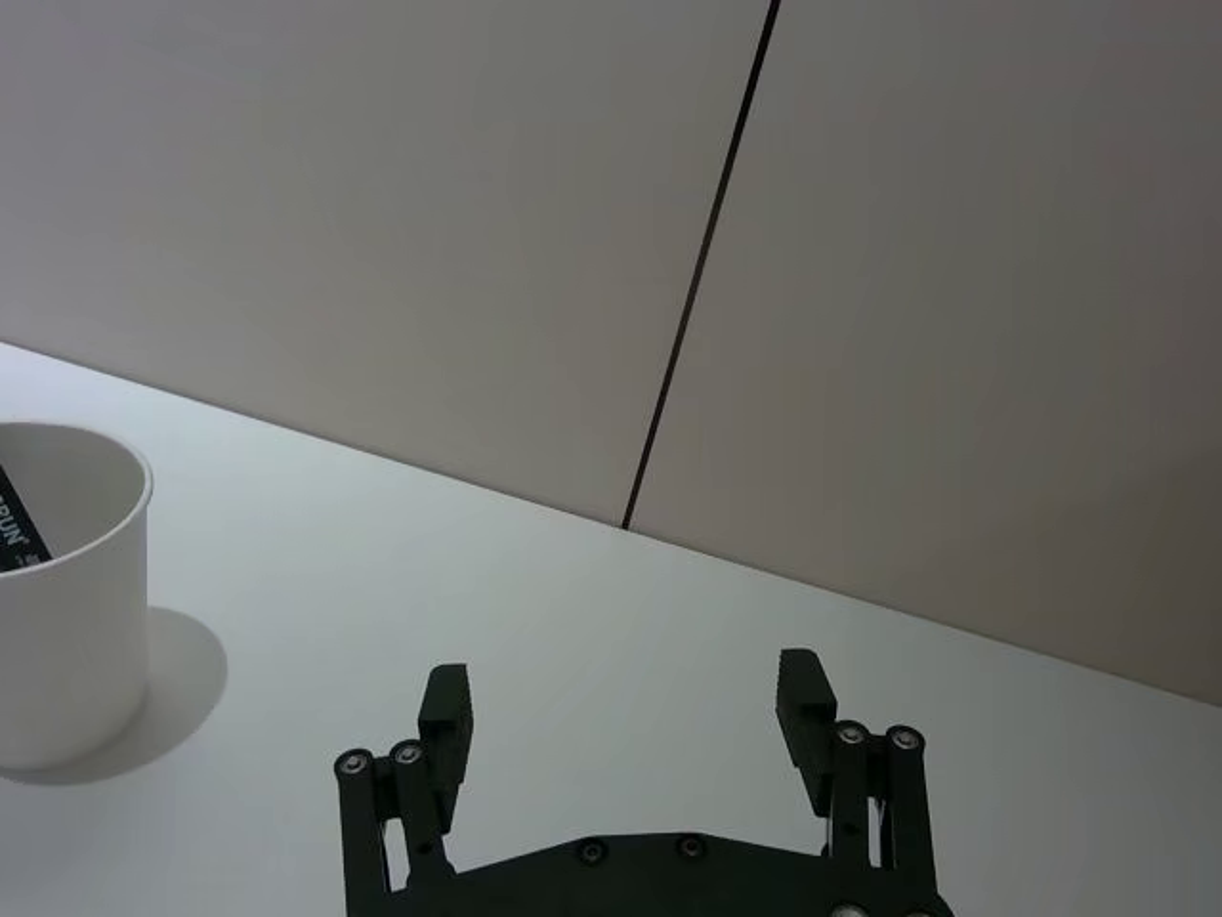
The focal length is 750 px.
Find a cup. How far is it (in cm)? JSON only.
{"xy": [67, 602], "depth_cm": 24.5}
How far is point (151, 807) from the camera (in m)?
0.292
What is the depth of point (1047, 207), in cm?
34.4
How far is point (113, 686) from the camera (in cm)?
29.0
